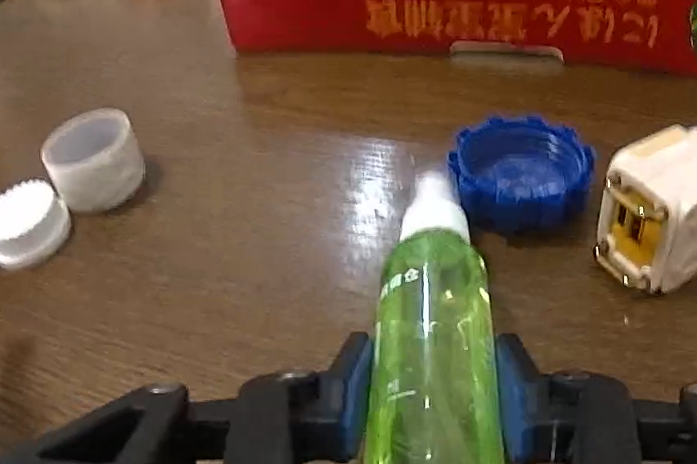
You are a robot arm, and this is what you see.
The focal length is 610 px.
If y coordinates were measured upward from the bottom edge of the photo, which of the green spray bottle @ [437, 350] or the blue lid @ [520, 175] would have the larger y? Format: JSON Answer: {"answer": "the blue lid"}
After trading the spots of the blue lid @ [520, 175] and the cream plug adapter @ [670, 211], which way would the cream plug adapter @ [670, 211] have moved in the picture, right or left? Format: JSON Answer: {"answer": "left"}
Which way does the cream plug adapter @ [670, 211] travel if it's shoved outward, away from the photo's middle, right or left? Format: JSON Answer: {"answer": "right"}
Does the blue lid @ [520, 175] fall short of being as close to the camera as the green spray bottle @ [437, 350]? Format: JSON Answer: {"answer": "yes"}
